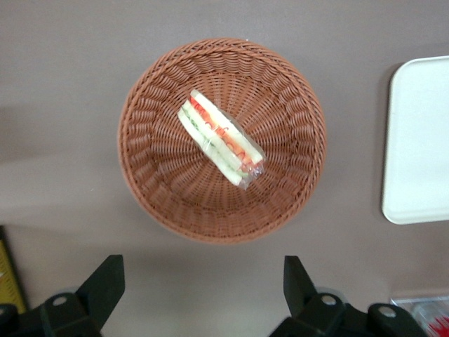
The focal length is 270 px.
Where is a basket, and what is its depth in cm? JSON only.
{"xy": [250, 82], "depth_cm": 39.7}
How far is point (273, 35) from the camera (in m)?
0.39
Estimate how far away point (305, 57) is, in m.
0.40
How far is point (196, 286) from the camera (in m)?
0.51
